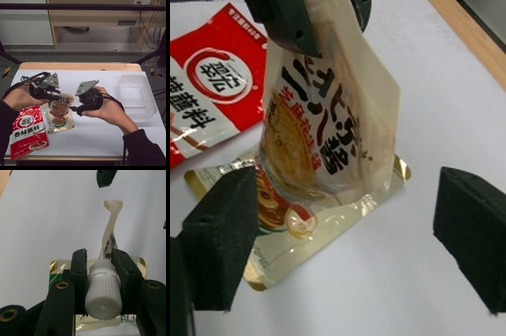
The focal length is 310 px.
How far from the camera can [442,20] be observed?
0.48 m

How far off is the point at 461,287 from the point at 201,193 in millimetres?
240

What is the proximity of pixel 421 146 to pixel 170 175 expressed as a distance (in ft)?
0.84

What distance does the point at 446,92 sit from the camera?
397 millimetres

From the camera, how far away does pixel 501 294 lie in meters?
0.07

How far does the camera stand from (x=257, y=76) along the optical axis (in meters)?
0.34

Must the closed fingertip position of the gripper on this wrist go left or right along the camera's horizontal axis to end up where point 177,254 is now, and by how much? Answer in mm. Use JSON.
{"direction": "left", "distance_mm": 35}

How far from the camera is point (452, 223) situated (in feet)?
0.31

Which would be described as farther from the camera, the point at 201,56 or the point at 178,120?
the point at 201,56

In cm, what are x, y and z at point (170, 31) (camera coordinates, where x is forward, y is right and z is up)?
(35.5, -20.3, 16.6)

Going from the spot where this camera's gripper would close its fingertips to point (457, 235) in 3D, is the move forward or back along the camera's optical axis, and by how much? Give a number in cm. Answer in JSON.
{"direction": "back", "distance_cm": 2.2}

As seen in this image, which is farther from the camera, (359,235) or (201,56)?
(201,56)

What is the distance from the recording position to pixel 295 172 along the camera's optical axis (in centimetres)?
17.2

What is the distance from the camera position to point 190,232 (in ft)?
0.21

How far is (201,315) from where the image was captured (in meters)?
0.22

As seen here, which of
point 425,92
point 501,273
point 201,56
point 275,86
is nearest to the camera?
point 501,273

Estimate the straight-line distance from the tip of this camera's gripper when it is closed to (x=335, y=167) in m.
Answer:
0.03

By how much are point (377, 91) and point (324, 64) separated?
35 millimetres

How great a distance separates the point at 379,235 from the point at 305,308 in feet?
0.30

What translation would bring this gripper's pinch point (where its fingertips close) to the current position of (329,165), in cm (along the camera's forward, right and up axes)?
(3.2, -0.7, 0.7)

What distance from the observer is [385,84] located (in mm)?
92

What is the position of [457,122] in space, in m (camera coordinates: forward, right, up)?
(0.373, 0.143, 0.055)

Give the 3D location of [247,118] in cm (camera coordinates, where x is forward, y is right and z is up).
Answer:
(31.0, -9.4, 5.1)

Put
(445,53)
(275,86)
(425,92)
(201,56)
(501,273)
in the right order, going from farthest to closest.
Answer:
(445,53), (425,92), (201,56), (275,86), (501,273)

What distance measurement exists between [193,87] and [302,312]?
0.25 metres

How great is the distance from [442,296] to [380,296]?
0.06 meters

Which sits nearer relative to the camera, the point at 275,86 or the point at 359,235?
the point at 275,86
